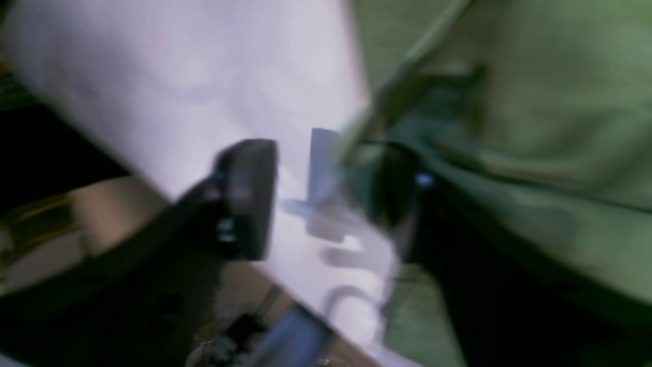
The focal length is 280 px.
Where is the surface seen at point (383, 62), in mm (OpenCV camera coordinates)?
(28, -59, 136)

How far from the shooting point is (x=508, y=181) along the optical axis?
127 mm

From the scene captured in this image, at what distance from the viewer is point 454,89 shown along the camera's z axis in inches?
4.95

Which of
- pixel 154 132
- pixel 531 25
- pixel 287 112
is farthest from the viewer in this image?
pixel 154 132

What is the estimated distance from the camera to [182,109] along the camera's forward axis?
22.9 cm

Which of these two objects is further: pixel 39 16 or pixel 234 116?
pixel 39 16

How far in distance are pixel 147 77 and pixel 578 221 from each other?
12.07 inches

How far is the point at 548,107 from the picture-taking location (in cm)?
11.2

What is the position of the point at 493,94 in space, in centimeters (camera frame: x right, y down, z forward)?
(7.2, -3.9, 11.9)

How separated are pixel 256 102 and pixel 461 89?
0.12 m

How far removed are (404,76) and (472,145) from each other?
0.04m

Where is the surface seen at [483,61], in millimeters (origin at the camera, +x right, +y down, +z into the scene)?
(66, -52, 117)

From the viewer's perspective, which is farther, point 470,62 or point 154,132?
point 154,132

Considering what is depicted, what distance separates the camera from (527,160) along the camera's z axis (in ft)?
0.39

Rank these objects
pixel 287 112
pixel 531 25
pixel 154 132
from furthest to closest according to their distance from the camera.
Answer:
pixel 154 132 → pixel 287 112 → pixel 531 25

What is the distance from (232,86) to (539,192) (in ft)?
0.62

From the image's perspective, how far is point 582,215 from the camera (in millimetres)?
120

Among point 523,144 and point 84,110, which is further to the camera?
point 84,110

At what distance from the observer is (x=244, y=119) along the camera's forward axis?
7.77 inches

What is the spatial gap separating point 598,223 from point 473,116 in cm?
6.9

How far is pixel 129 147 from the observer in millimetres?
296

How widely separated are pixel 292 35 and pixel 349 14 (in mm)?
36

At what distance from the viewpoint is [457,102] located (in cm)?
12.8
